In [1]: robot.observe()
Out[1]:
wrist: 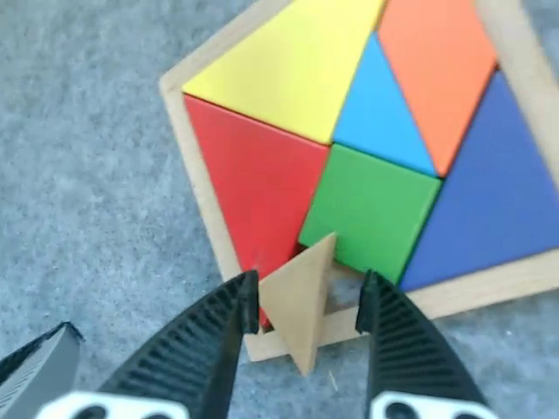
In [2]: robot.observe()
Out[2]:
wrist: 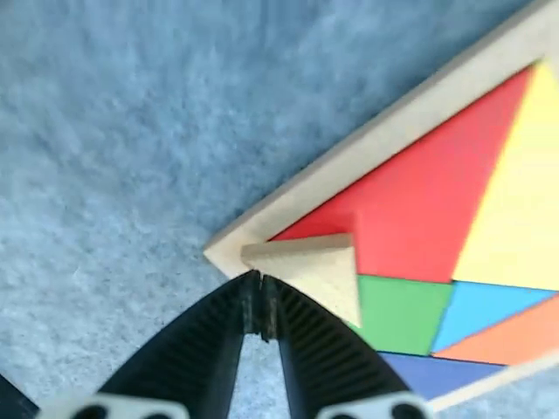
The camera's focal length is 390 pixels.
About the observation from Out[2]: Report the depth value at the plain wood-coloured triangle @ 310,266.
122 mm
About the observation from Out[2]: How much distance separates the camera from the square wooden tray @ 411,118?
106 mm
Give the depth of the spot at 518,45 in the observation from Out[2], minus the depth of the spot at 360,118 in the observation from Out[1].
-26 mm
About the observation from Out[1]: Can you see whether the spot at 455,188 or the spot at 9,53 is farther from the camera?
the spot at 9,53
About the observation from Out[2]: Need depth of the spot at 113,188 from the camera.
131 mm
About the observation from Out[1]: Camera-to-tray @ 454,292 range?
111 mm
